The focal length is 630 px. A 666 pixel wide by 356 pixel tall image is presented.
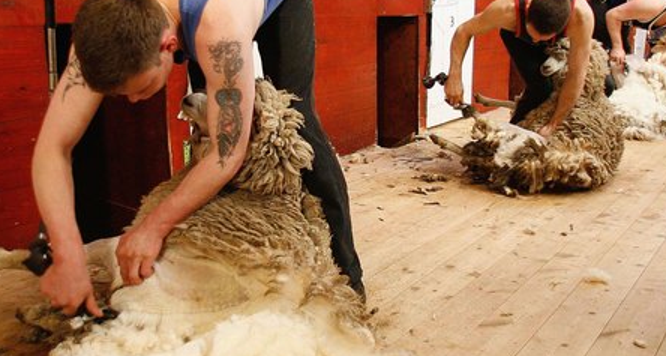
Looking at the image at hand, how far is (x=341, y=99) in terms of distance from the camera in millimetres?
4398

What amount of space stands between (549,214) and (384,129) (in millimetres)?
2304

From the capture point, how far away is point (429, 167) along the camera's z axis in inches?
168

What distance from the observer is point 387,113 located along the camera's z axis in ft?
17.5

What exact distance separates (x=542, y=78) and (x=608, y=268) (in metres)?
1.63

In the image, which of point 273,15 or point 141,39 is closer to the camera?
point 141,39

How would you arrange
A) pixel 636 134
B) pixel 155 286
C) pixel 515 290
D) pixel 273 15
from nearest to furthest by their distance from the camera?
pixel 155 286 → pixel 273 15 → pixel 515 290 → pixel 636 134

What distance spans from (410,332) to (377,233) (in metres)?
0.94

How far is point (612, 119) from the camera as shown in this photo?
12.7ft

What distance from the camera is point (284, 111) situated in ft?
5.90

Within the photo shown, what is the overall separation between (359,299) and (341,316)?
7.9 inches

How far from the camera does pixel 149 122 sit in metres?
3.15

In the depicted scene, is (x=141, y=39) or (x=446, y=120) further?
(x=446, y=120)

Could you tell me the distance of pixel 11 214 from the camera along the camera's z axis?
2623 millimetres

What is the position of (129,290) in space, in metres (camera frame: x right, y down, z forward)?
(-0.51, 0.28, 1.60)

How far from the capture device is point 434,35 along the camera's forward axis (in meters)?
5.33

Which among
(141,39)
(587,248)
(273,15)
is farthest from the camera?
(587,248)

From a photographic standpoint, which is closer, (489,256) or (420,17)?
(489,256)

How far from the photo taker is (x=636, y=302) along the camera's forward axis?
230 cm

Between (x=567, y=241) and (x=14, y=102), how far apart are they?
8.10 feet

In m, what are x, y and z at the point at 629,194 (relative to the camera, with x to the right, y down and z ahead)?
(1.67, 0.09, 3.63)

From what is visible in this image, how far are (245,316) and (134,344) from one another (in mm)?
265

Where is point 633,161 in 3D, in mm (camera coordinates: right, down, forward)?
(2061, -119, 4394)
